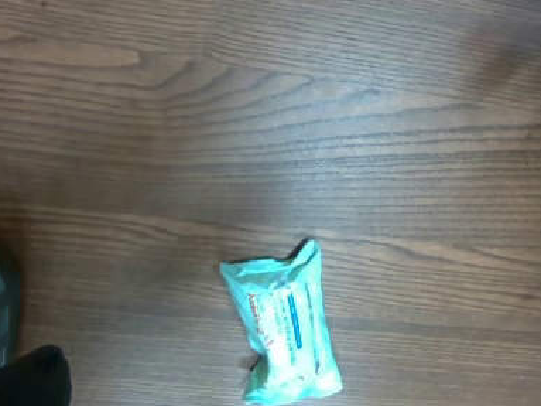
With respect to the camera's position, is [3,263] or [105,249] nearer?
[3,263]

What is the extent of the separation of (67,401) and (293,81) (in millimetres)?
301

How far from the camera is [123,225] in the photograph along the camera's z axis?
1.200ft

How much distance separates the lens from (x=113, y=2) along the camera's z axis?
1.142 feet

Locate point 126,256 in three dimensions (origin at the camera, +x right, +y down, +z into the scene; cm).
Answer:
(-11.2, 4.2, 36.9)

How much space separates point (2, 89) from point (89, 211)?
10.7cm

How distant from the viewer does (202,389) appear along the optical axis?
0.385m

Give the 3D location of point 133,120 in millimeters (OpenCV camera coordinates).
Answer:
(-103, -62, 358)

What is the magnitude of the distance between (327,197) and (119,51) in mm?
193

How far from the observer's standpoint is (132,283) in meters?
0.371

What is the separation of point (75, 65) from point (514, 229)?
14.98 inches

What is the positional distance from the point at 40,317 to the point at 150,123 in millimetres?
175

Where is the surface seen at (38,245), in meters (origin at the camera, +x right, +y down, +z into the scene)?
(-0.177, 0.033, 0.364)

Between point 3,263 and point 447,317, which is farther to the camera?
point 447,317

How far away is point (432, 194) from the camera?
0.378 m

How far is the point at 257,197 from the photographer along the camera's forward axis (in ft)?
1.211

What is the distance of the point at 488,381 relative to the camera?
400 millimetres

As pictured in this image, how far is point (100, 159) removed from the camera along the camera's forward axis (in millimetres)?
359

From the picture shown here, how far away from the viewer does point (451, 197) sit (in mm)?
379

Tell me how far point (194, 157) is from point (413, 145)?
177mm
